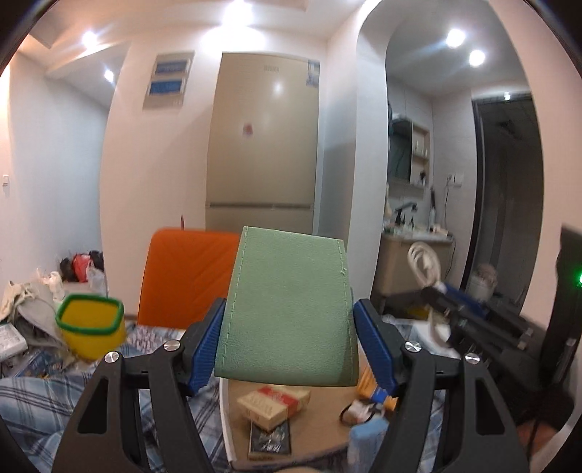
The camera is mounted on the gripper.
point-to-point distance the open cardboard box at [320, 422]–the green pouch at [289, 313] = 0.248 m
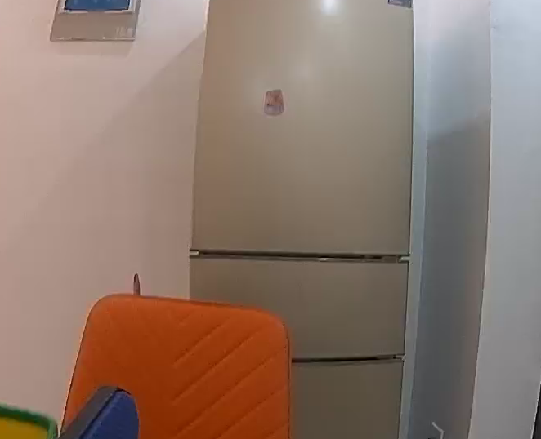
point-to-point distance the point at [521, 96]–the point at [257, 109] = 0.768 m
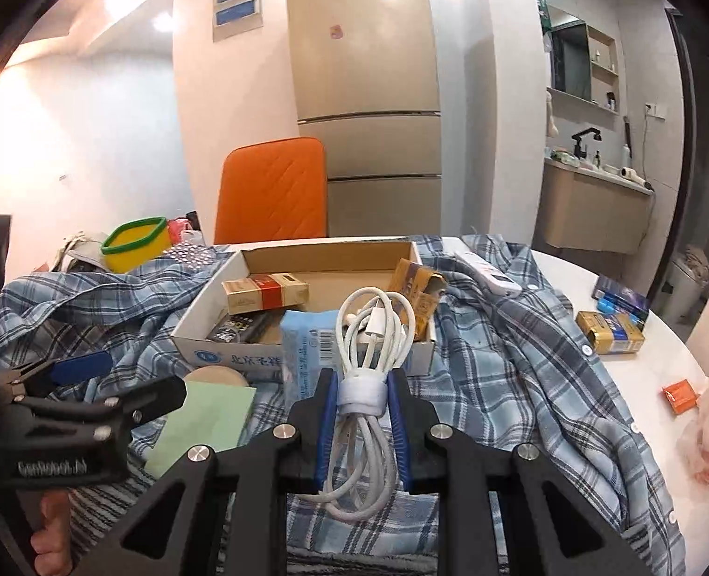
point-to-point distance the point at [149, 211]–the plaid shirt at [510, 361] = 3.403 m
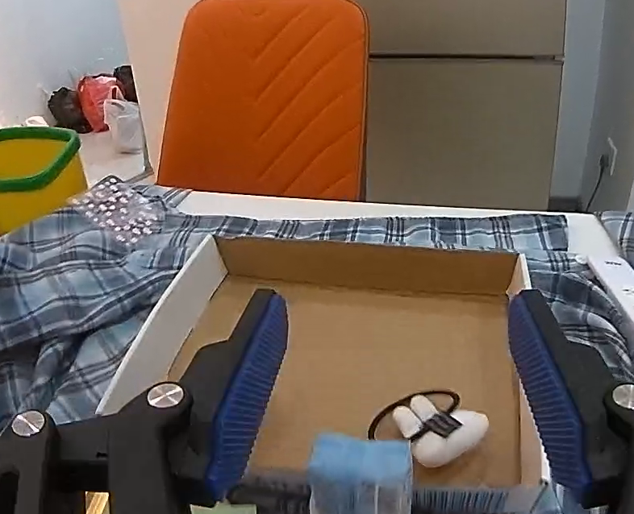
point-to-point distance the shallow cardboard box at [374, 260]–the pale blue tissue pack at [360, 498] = 0.205 m
